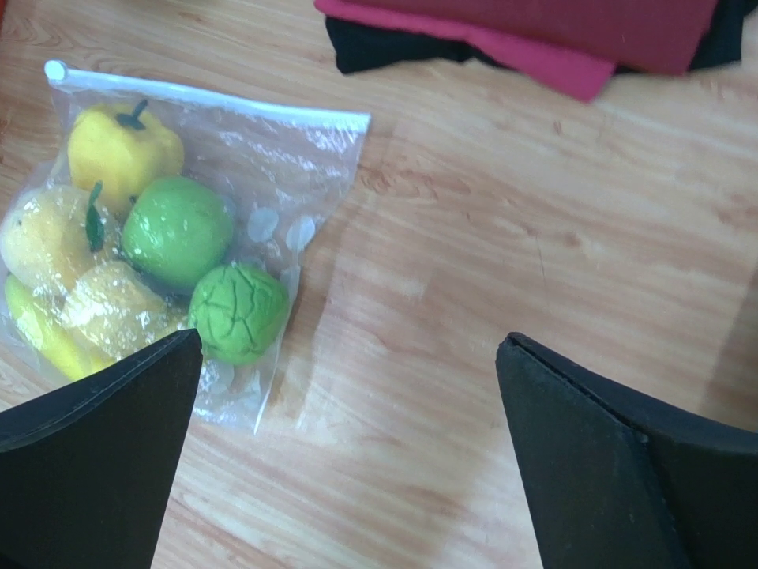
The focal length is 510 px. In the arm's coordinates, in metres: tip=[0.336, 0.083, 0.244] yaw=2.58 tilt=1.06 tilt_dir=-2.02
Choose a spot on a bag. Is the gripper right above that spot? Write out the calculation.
Bag: pixel (159, 227)
Going straight down, the gripper lands at: (413, 357)
Gap right in the picture ≈ -0.167 m
Gap up in the picture ≈ 0.090 m
Picture right, in the arm's axes = (cos(yaw), sin(yaw)) = (cos(2.58), sin(2.58)) = (-0.846, 0.533)
Picture up, in the arm's axes = (-sin(yaw), cos(yaw)) = (-0.533, -0.846)
Move = gap right · picture right + gap up · picture up = -0.167 · (-0.846, 0.533) + 0.090 · (-0.533, -0.846) = (0.093, -0.165) m
Target = tip + move = (0.336, 0.083) + (0.093, -0.165) = (0.429, -0.082) m
Length of the move = √(0.093² + (-0.165)²) = 0.189 m
Lined up (within 0.02 m)? 0.189 ≥ 0.02, so no
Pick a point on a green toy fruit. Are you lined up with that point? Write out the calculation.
Green toy fruit: pixel (239, 309)
Going straight down, the gripper lands at: (413, 357)
Gap right in the picture ≈ -0.109 m
Gap up in the picture ≈ 0.032 m
Picture right, in the arm's axes = (cos(yaw), sin(yaw)) = (cos(2.58), sin(2.58)) = (-0.846, 0.533)
Picture up, in the arm's axes = (-sin(yaw), cos(yaw)) = (-0.533, -0.846)
Move = gap right · picture right + gap up · picture up = -0.109 · (-0.846, 0.533) + 0.032 · (-0.533, -0.846) = (0.075, -0.085) m
Target = tip + move = (0.336, 0.083) + (0.075, -0.085) = (0.411, -0.002) m
Length of the move = √(0.075² + (-0.085)²) = 0.113 m
Lined up (within 0.02 m)? 0.113 ≥ 0.02, so no
